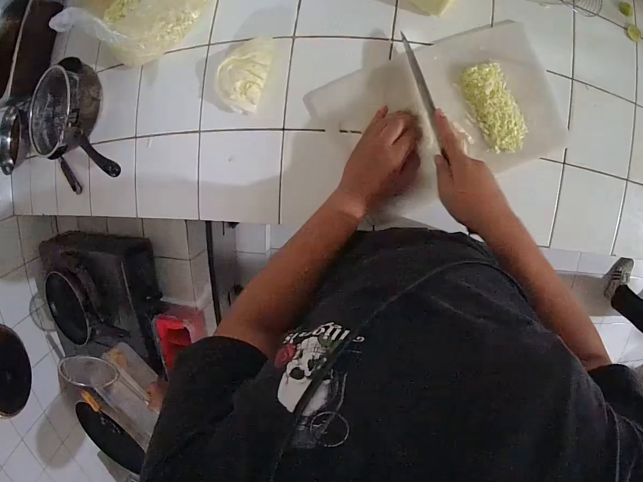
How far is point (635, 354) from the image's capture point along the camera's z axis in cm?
131.7

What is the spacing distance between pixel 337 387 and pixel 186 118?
1.732 ft

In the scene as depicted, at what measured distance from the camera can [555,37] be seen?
380 mm

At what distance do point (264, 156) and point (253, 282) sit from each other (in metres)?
0.22

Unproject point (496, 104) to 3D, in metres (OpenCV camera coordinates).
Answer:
(0.252, -0.212, 0.421)

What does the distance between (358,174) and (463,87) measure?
216 mm

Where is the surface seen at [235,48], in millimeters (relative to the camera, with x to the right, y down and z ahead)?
(-162, -323, 486)

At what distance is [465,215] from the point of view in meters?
0.38

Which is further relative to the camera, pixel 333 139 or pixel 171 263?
pixel 171 263

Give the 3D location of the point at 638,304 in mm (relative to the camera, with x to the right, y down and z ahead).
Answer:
(1677, 327, 1156)

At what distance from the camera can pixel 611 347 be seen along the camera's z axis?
129.3 centimetres

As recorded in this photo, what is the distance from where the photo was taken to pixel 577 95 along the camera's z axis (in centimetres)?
40.2

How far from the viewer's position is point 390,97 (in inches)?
18.42

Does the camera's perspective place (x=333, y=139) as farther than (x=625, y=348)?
No

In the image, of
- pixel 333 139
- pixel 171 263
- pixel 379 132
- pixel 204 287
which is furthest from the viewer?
pixel 204 287

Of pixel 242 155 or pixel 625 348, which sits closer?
pixel 242 155

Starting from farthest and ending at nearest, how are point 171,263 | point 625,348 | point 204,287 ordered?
point 625,348
point 204,287
point 171,263

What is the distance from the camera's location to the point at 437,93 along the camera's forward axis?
450 mm

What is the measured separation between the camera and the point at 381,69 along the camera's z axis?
45.8 centimetres

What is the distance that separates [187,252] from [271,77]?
505mm

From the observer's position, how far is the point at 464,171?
389 millimetres

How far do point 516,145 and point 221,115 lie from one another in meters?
0.48

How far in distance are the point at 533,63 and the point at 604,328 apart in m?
1.60
